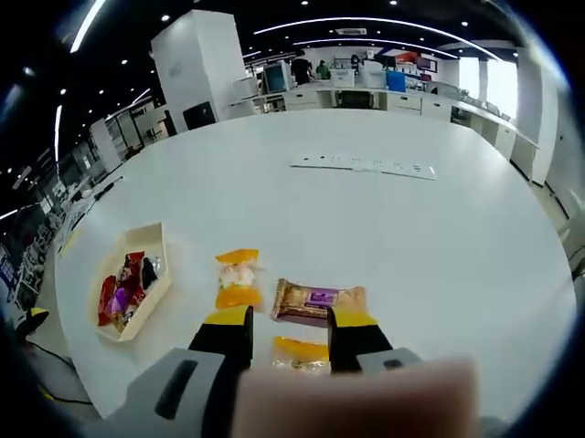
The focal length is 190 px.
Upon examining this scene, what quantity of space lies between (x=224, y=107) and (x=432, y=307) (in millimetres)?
3035

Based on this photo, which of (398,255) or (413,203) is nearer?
(398,255)

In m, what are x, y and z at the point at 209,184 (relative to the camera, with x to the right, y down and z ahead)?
(-0.174, -0.082, 0.384)

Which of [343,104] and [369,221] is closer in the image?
[369,221]

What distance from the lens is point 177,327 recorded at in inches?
6.47

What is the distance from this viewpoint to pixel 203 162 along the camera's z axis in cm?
50.1

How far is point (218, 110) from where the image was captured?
226.2cm

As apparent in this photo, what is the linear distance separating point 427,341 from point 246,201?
31.2 cm

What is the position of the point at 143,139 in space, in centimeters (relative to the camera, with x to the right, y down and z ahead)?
(-455.8, -261.5, 428.8)

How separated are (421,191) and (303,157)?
250 millimetres

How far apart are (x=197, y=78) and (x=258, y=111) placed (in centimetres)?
114.7

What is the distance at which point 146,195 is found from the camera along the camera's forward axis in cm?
43.4

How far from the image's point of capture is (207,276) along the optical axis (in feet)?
0.694

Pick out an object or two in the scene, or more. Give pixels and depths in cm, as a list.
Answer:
- small orange-ended snack packet [300,354]: 13.3 cm
- pale hexagonal tray [157,289]: 17.2 cm
- long thin white strip [363,165]: 33.9 cm

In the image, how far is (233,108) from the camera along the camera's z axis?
2448 mm

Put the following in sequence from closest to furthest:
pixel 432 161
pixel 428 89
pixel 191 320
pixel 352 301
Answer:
pixel 352 301 → pixel 191 320 → pixel 432 161 → pixel 428 89

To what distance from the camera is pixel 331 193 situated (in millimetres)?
291

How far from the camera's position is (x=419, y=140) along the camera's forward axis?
415 millimetres
